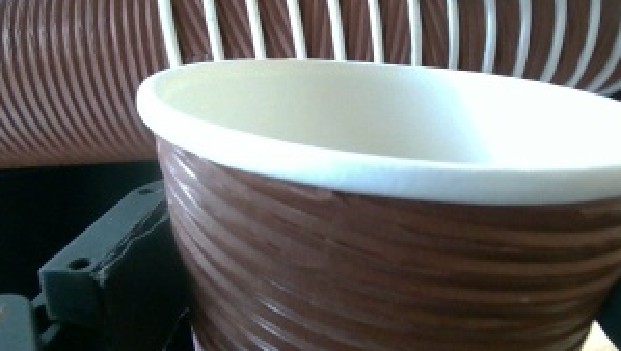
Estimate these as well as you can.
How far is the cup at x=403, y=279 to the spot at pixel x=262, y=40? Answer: approx. 0.12 m
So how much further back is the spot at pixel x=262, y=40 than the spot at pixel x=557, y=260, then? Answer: approx. 0.09 m
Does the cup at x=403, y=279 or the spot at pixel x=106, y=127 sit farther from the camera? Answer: the spot at pixel x=106, y=127
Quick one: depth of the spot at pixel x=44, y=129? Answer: approx. 0.17 m
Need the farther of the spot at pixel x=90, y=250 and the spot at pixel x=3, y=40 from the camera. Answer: the spot at pixel x=3, y=40
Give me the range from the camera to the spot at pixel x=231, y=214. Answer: approx. 0.06 m
